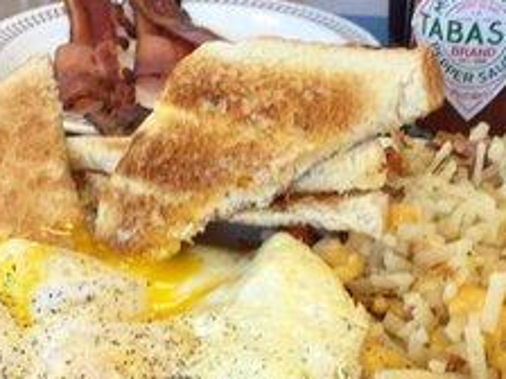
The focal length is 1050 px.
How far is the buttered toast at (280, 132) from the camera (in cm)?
35.7
